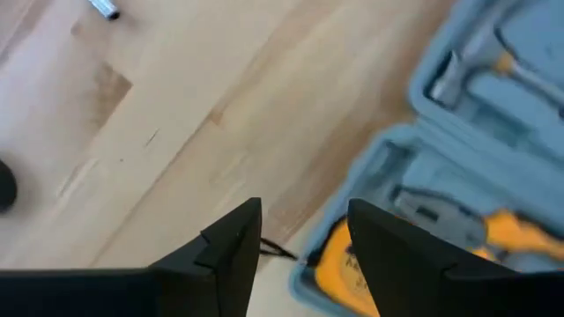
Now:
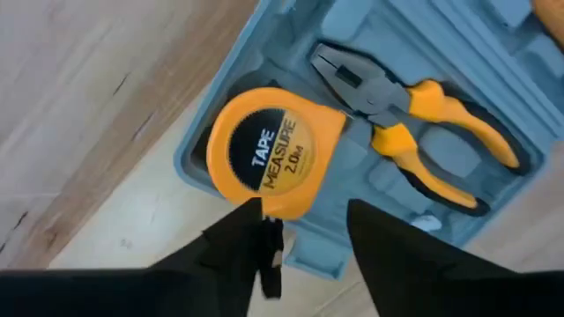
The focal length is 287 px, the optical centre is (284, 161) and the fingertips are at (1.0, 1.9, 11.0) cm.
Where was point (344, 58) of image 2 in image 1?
[421, 201]
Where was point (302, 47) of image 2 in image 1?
[386, 190]
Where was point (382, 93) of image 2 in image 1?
[459, 226]
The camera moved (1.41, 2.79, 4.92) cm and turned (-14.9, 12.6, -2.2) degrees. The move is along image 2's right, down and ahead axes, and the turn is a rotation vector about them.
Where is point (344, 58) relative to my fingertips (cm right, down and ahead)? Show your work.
In image 1: (421, 201)
Lens distortion: small
Without the rotation = (421, 201) rotated by (14.9, -12.6, 2.2) degrees = (349, 129)
Disparity in y = 129 - 58 = 71 px
Pixels from centre = 129 - 161 = -32 px
Depth = (focal length * move down - pixels from centre * move ahead) / disparity = (287 * 2.79 - (-32) * 4.92) / 71 = (800.73 - (-157.44)) / 71 = 958.17 / 71 = 13.5 cm
Right of the camera = (x - centre x) * depth / focal length = (344 - 284) * 13.5 / 287 = 2.8 cm
Down from the camera = (y - centre y) * depth / focal length = (58 - 161) * 13.5 / 287 = -4.8 cm
Offset = (right, down, depth) - fingertips = (2.8, -4.8, 13.5) - (1.0, 1.9, 11.0) = (1.8, -6.7, 2.5) cm
Would closing now pinch that exact spot? no
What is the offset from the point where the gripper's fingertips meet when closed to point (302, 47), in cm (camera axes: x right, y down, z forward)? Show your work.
In image 1: (386, 190)
Lens distortion: small
Without the rotation = (386, 190) rotated by (14.9, -12.6, 2.2) degrees = (319, 118)
Disparity in y = 118 - 47 = 71 px
Pixels from centre = 118 - 161 = -43 px
Depth = (focal length * move down - pixels from centre * move ahead) / disparity = (287 * 2.79 - (-43) * 4.92) / 71 = (800.73 - (-211.56)) / 71 = 1012.29 / 71 = 14.3 cm
Right of the camera = (x - centre x) * depth / focal length = (302 - 284) * 14.3 / 287 = 0.9 cm
Down from the camera = (y - centre y) * depth / focal length = (47 - 161) * 14.3 / 287 = -5.7 cm
Offset = (right, down, depth) - fingertips = (0.9, -5.7, 14.3) - (1.0, 1.9, 11.0) = (-0.1, -7.6, 3.3) cm
Would closing now pinch that exact spot? no
